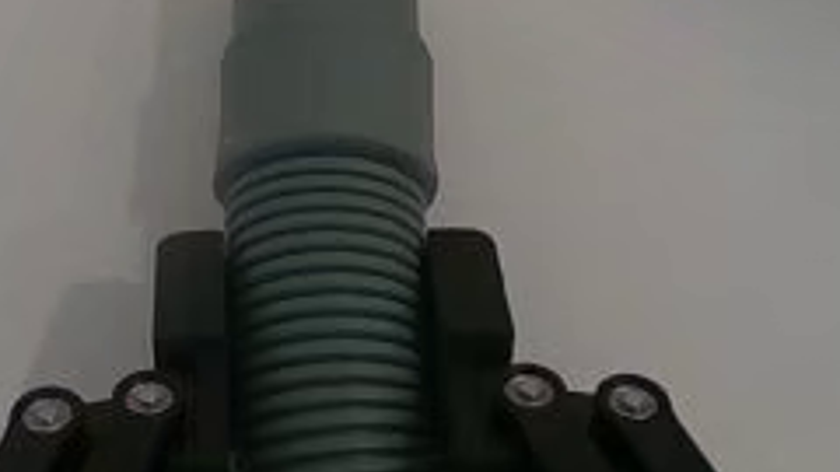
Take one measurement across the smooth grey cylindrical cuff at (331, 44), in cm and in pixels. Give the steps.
True size ≈ 2.2 cm
Endpoints: (230, 41), (426, 48)
Apparent size = sqrt((426 - 230)^2 + (48 - 41)^2) = 196 px
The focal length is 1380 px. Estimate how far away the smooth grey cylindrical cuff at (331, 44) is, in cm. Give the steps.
Depth = focal length * true size / apparent size = 1380 * 2.2 / 196 = 15.5 cm
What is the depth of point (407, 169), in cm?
14.6
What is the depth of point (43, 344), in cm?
13.7
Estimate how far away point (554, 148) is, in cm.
15.6
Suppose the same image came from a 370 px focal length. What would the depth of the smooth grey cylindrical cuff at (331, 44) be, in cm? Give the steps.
Depth = focal length * true size / apparent size = 370 * 2.2 / 196 = 4.2 cm
